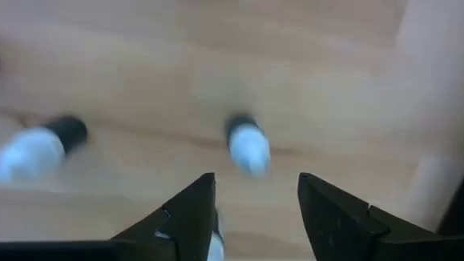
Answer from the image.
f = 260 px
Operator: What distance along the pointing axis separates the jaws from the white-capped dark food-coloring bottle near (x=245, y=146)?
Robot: 1.2 centimeters
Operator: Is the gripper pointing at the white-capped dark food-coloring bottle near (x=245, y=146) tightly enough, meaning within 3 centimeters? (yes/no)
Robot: Yes
